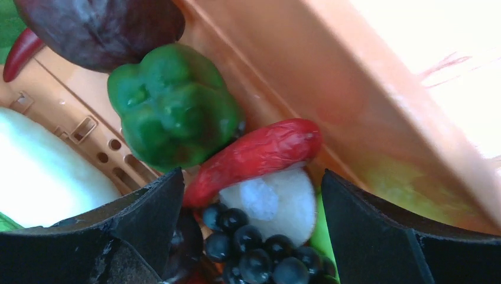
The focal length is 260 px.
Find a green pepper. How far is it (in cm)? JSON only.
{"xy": [174, 103], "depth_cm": 11.6}
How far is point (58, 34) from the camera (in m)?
0.131
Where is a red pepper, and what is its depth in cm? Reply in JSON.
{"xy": [270, 150], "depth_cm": 12.3}
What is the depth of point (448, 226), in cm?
7.4
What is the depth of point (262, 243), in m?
0.152
